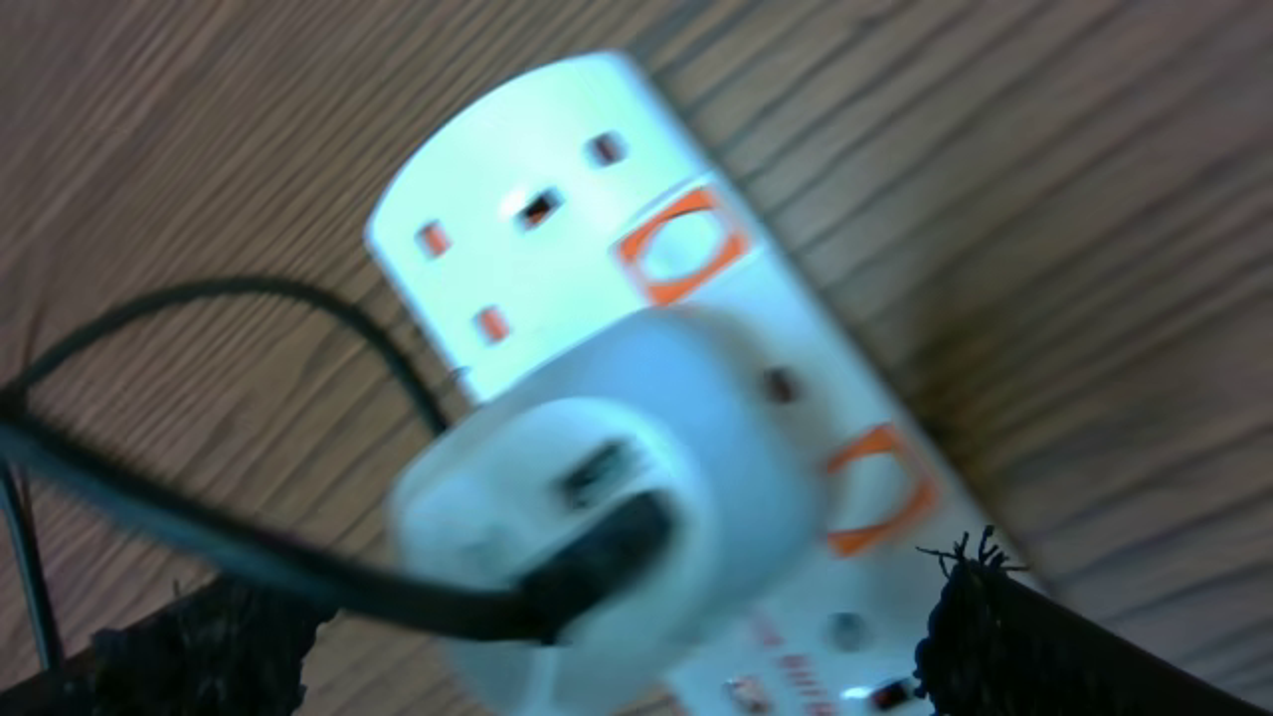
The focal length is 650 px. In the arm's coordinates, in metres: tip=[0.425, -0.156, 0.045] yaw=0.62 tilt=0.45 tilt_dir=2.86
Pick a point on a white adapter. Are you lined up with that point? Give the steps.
White adapter: pixel (595, 488)
Spot straight below the gripper: (629, 591)
Error right in the picture ≈ -0.003 m
Error up in the picture ≈ 0.017 m
Picture right, in the arm's axes = (cos(yaw), sin(yaw)) = (cos(0.62), sin(0.62)) = (0.814, 0.581)
Picture up, in the arm's axes = (-sin(yaw), cos(yaw)) = (-0.581, 0.814)
Move = error right * picture right + error up * picture up = -0.003 * (0.814, 0.581) + 0.017 * (-0.581, 0.814) = (-0.012, 0.012) m
Goal = tip + move = (0.425, -0.156) + (-0.012, 0.012) = (0.413, -0.144) m
Distance to move = sqrt((-0.012)^2 + 0.012^2) = 0.017 m
Lined up (within 0.02 m)? 0.017 < 0.02, so yes
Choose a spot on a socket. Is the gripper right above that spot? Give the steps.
Socket: pixel (538, 179)
Spot straight below the gripper: (629, 591)
Error right in the picture ≈ -0.027 m
Error up in the picture ≈ 0.066 m
Picture right, in the arm's axes = (cos(yaw), sin(yaw)) = (cos(0.62), sin(0.62)) = (0.814, 0.581)
Picture up, in the arm's axes = (-sin(yaw), cos(yaw)) = (-0.581, 0.814)
Move = error right * picture right + error up * picture up = -0.027 * (0.814, 0.581) + 0.066 * (-0.581, 0.814) = (-0.060, 0.038) m
Goal = tip + move = (0.425, -0.156) + (-0.060, 0.038) = (0.365, -0.118) m
Distance to move = sqrt((-0.060)^2 + 0.038^2) = 0.071 m
Lined up (within 0.02 m)? 0.071 >= 0.02, so no
